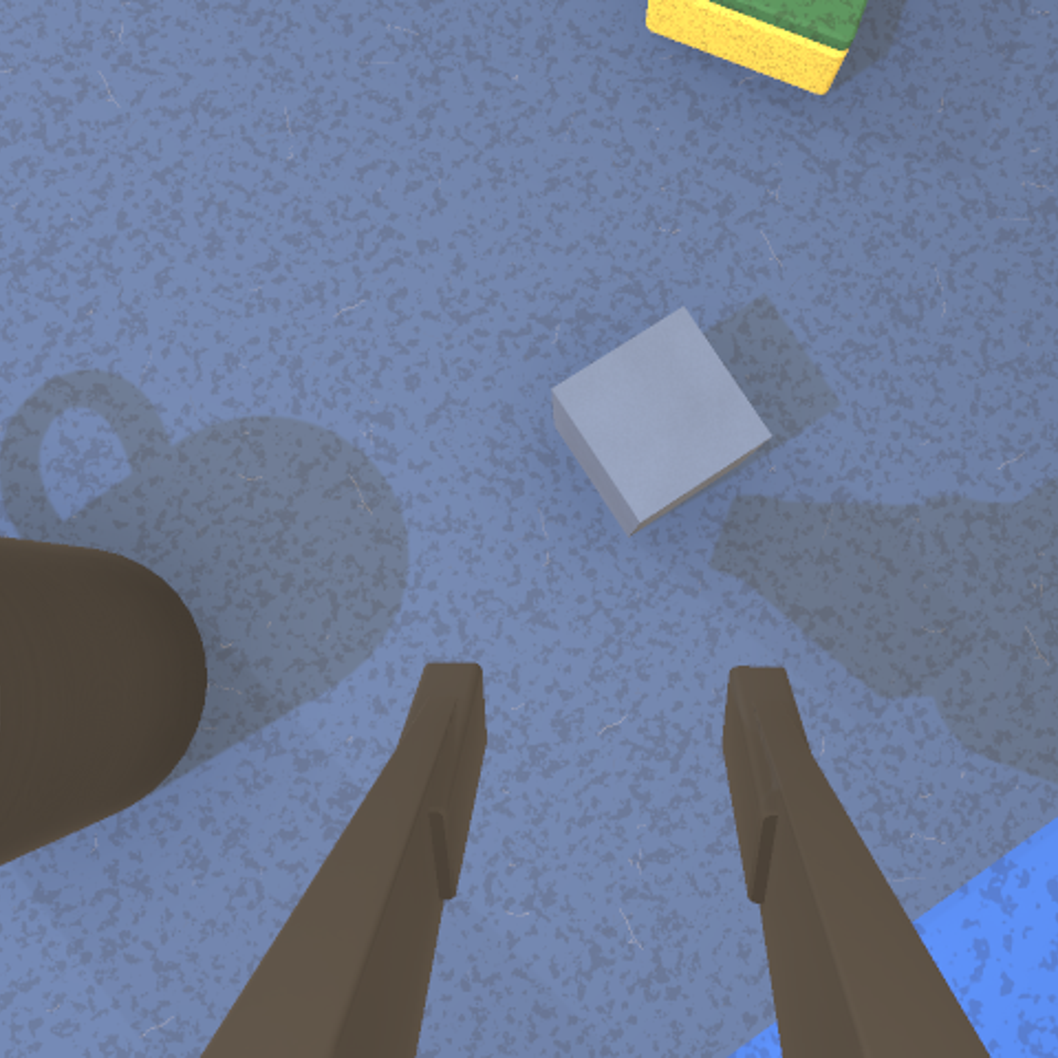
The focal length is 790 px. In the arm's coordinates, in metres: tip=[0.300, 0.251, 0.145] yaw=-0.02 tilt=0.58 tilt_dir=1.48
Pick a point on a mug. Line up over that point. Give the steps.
Mug: pixel (54, 693)
Going straight down, the gripper lands at: (591, 667)
Gap right in the picture ~ -0.113 m
Gap up in the picture ~ -0.001 m
Picture right, in the arm's axes = (cos(yaw), sin(yaw)) = (cos(-0.02), sin(-0.02)) = (1.000, -0.020)
Picture up, in the arm's axes = (-sin(yaw), cos(yaw)) = (0.020, 1.000)
Move = gap right * picture right + gap up * picture up = -0.113 * (1.000, -0.020) + (-0.001) * (0.020, 1.000) = (-0.113, 0.001) m
New position = tip + move = (0.300, 0.251) + (-0.113, 0.001) = (0.187, 0.252) m
Distance to move = sqrt((-0.113)**2 + 0.001**2) = 0.113 m
Already lined up (within 0.02 m)? 0.113 >= 0.02, so no
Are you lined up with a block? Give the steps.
Block: pixel (655, 422)
Going straight down, the gripper lands at: (591, 667)
Gap right in the picture ~ 0.015 m
Gap up in the picture ~ 0.065 m
Picture right, in the arm's axes = (cos(yaw), sin(yaw)) = (cos(-0.02), sin(-0.02)) = (1.000, -0.020)
Picture up, in the arm's axes = (-sin(yaw), cos(yaw)) = (0.020, 1.000)
Move = gap right * picture right + gap up * picture up = 0.015 * (1.000, -0.020) + 0.065 * (0.020, 1.000) = (0.016, 0.065) m
New position = tip + move = (0.300, 0.251) + (0.016, 0.065) = (0.316, 0.316) m
Distance to move = sqrt(0.016**2 + 0.065**2) = 0.067 m
Lined up (within 0.02 m)? 0.067 >= 0.02, so no
